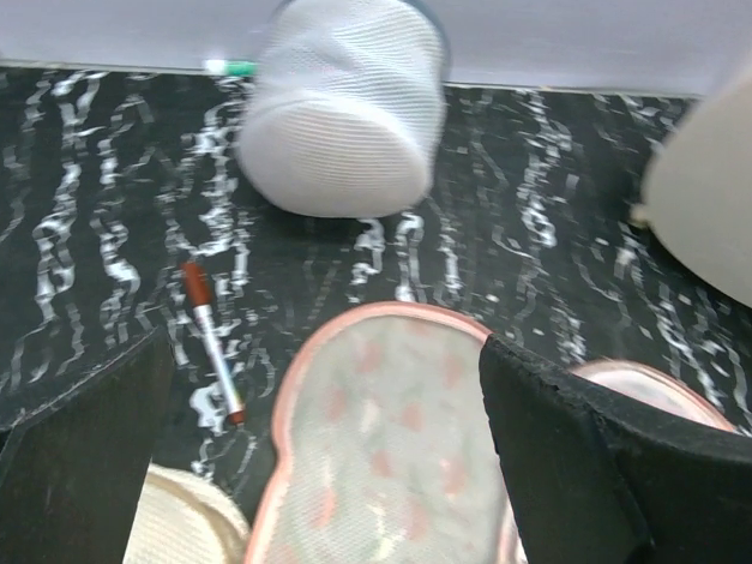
Prompt: If we only count the gripper's forward direction, how far is the marker pen seen at (x=214, y=339) from the fingertips? (Unit: mm)
Response: Around 148 millimetres to go.

Prompt: Camera view: the marker pen seen at (x=214, y=339) left or right of the gripper?
Response: Confirmed: left.

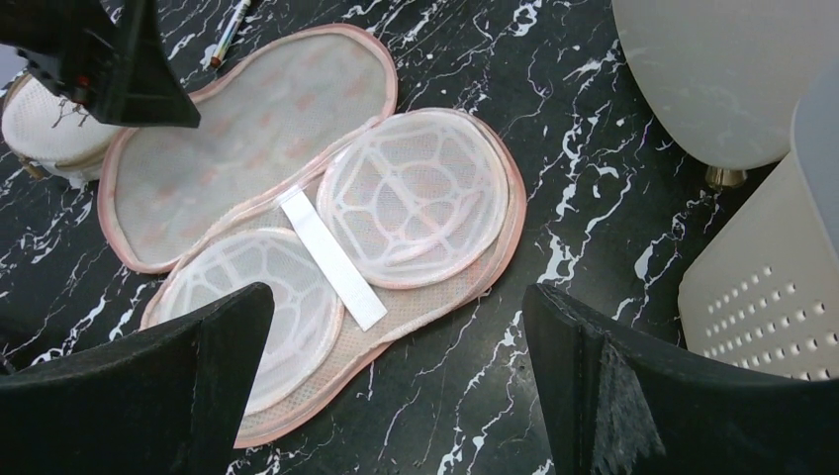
Prompt: If we only count the gripper's forward direction, how far is the white strap seen at (x=331, y=258) from the fingertips? (Unit: mm)
Response: Around 116 millimetres to go.

Prompt: Camera view: the white strap seen at (x=331, y=258) left or right of the gripper?
Response: Confirmed: left.

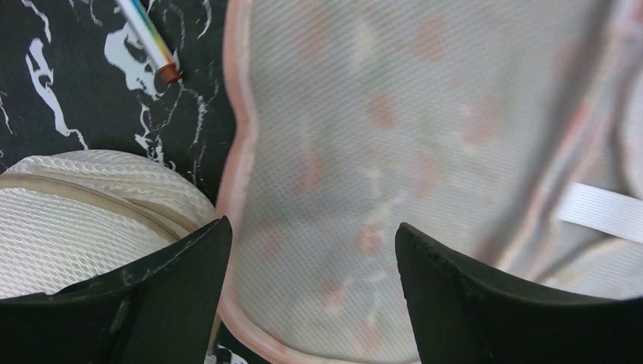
Prompt: If we only count the gripper's forward direction, how far is the pen seen at (x=148, y=38) from the fingertips? (Unit: mm)
Response: Around 81 millimetres to go.

Prompt: Camera view: the pen seen at (x=148, y=38) left or right of the gripper?
Response: Confirmed: left.

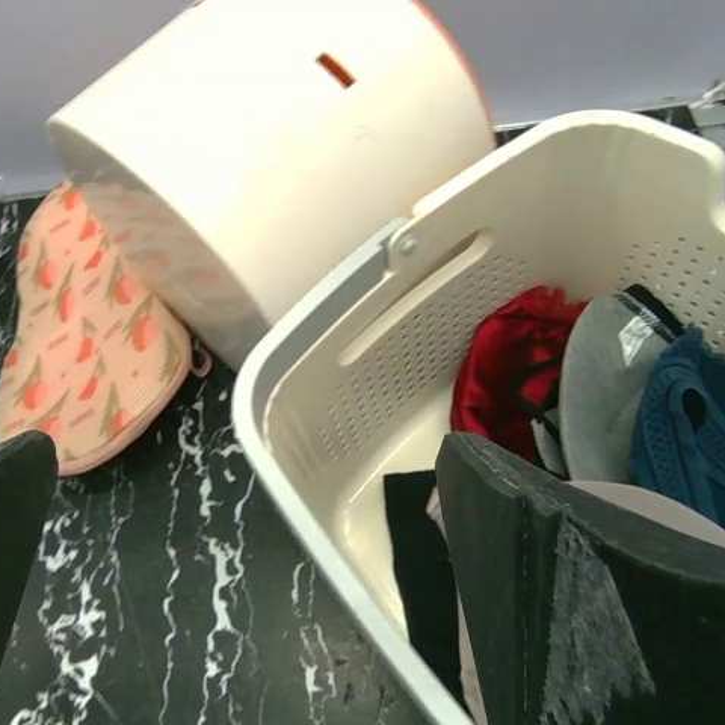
Prompt: If we only count the gripper's forward direction, how far is the bag seen at (x=92, y=340) from the fingertips? (Unit: mm)
Response: Around 271 millimetres to go.

Prompt: Camera view: the bag seen at (x=92, y=340) left or right of the gripper?
Response: Confirmed: left.

